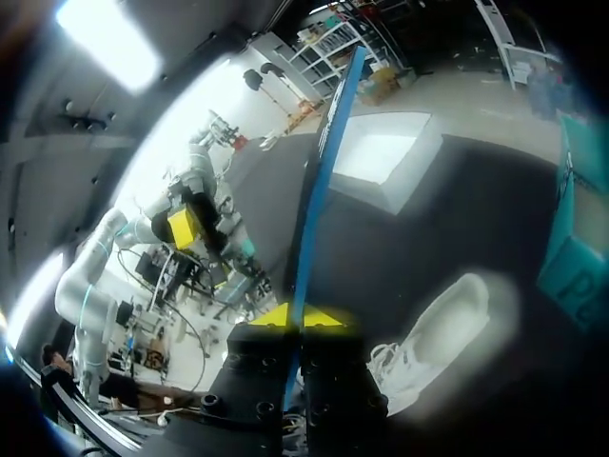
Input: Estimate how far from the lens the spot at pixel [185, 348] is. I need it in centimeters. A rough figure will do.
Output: about 238 cm
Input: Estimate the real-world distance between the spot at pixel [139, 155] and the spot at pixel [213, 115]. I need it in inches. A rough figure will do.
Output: about 137 in
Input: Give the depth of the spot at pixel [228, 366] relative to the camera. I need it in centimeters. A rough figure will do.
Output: about 6 cm
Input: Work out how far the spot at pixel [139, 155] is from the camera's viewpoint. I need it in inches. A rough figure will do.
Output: about 125 in
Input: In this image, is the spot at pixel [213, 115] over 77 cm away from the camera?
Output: yes
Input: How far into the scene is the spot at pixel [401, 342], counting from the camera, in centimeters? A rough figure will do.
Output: about 27 cm
